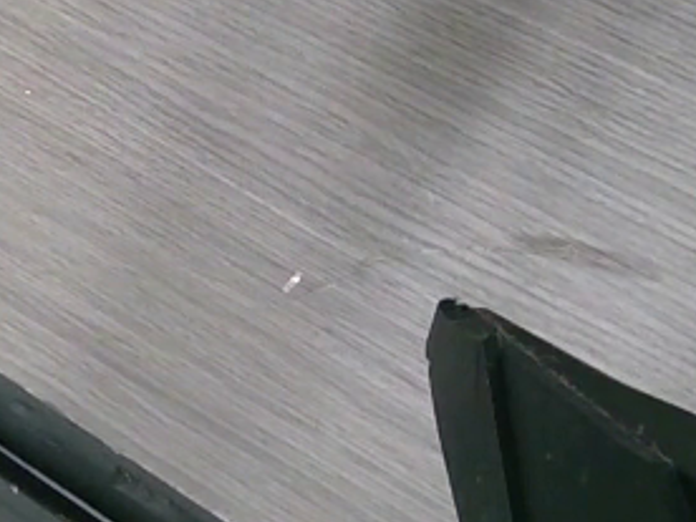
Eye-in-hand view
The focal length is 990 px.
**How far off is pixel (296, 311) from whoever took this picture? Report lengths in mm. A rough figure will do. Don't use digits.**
three hundred twenty-six millimetres

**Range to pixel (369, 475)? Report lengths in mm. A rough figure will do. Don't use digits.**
three hundred thirty-nine millimetres

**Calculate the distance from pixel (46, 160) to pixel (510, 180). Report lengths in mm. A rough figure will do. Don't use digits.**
one hundred fifty-five millimetres

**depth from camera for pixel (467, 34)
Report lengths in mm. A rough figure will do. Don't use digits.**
two hundred eighty-six millimetres

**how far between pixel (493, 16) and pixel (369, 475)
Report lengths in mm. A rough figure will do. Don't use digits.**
one hundred fifty-four millimetres

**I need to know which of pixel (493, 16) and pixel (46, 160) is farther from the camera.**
pixel (46, 160)

